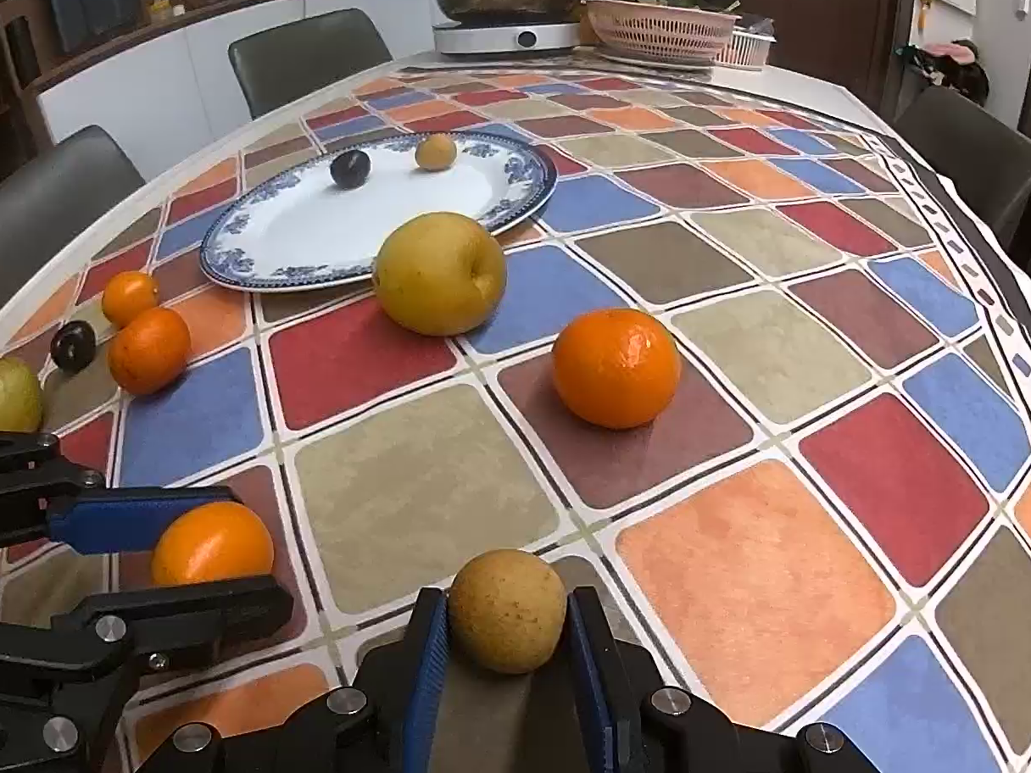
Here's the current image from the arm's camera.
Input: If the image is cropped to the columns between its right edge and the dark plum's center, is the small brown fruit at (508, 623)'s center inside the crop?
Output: yes
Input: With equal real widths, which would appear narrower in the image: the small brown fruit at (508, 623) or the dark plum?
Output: the dark plum
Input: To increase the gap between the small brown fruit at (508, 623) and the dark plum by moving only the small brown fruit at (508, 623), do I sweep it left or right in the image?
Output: right
